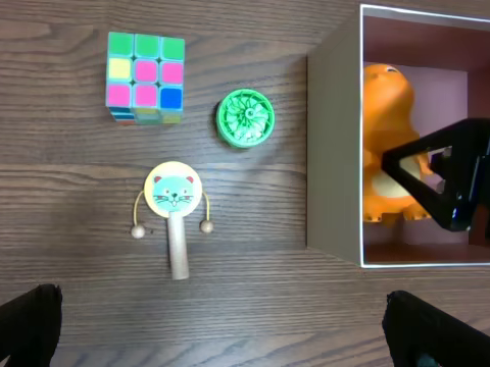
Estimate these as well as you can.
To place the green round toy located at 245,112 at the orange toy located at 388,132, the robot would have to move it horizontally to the right in the image.
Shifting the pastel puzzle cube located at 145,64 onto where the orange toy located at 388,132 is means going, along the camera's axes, 0.197m right, 0.045m down and 0.030m forward.
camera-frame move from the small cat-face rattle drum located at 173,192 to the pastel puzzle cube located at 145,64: 0.013m left, 0.096m up and 0.047m back
